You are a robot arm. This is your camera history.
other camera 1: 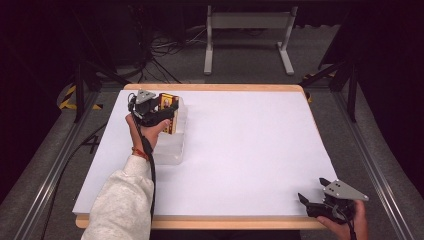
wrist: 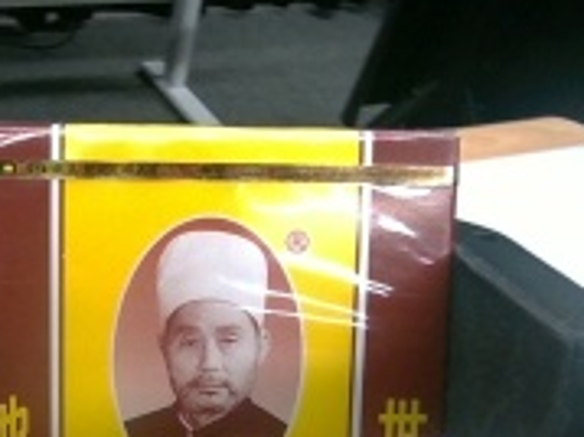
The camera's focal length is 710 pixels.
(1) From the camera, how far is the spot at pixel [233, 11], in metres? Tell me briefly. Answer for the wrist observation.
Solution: Looks like 2.42 m.
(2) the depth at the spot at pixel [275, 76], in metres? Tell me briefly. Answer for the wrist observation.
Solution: Estimated at 2.10 m.
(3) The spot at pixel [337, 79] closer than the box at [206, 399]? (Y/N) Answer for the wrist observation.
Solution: N
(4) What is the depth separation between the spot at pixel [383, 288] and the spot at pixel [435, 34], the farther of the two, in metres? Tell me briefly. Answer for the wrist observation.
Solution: Approximately 1.38 m.
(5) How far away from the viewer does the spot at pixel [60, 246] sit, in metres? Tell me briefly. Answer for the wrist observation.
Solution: Depth: 0.09 m.
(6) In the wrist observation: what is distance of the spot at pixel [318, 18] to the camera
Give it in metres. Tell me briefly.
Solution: Looks like 2.59 m.
